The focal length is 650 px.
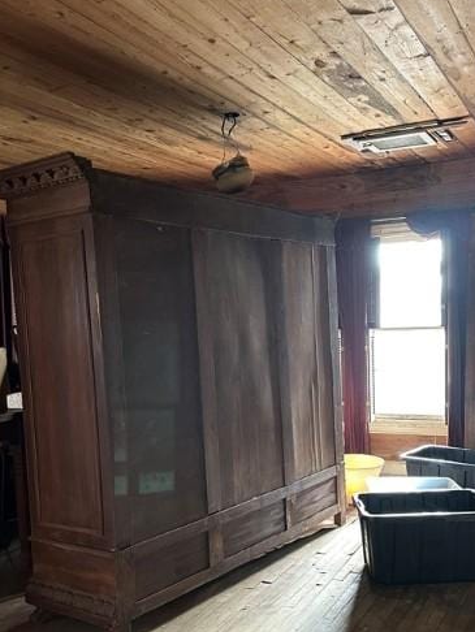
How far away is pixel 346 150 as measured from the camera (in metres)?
4.52

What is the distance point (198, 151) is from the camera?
448 centimetres

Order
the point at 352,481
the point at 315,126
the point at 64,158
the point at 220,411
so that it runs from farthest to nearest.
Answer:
the point at 352,481, the point at 315,126, the point at 220,411, the point at 64,158

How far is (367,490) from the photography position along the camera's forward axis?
347cm

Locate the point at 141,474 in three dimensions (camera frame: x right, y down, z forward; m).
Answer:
(-0.42, 0.70, 2.86)

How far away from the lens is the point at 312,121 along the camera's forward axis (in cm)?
385

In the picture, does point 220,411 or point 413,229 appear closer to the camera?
point 220,411

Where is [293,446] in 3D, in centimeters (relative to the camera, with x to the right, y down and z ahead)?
(33, 76, 374)

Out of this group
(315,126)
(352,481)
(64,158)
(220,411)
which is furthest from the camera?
(352,481)

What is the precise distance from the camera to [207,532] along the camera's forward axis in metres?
3.14

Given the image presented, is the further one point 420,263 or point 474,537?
point 420,263

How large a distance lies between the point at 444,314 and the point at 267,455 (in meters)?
2.22

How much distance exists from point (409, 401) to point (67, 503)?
327 centimetres

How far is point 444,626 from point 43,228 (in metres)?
2.41

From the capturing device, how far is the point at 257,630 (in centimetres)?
273

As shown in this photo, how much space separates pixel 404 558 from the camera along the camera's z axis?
3.04 m

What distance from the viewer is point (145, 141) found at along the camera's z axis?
422 centimetres

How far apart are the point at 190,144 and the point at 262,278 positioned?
1.21 meters

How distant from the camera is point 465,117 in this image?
383cm

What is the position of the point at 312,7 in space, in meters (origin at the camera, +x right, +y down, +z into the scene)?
(0.28, -1.12, 2.45)

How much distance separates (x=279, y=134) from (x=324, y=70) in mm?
1061

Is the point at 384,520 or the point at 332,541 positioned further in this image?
the point at 332,541

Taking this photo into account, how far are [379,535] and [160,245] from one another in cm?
173
